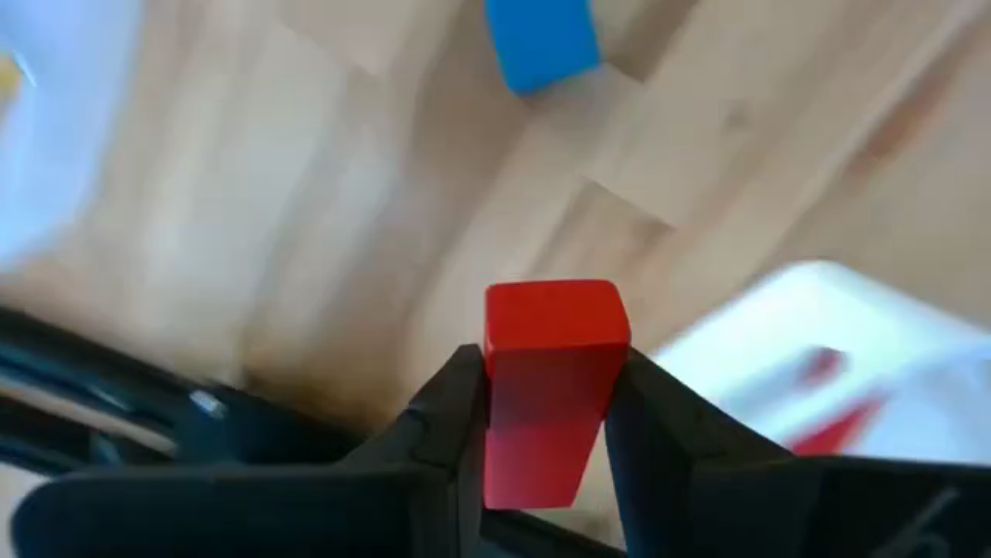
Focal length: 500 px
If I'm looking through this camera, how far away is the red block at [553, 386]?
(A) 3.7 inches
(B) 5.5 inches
(A)
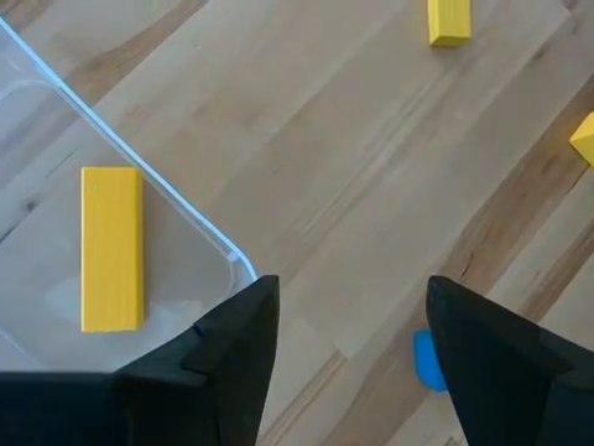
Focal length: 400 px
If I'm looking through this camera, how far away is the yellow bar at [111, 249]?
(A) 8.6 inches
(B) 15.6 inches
(A)
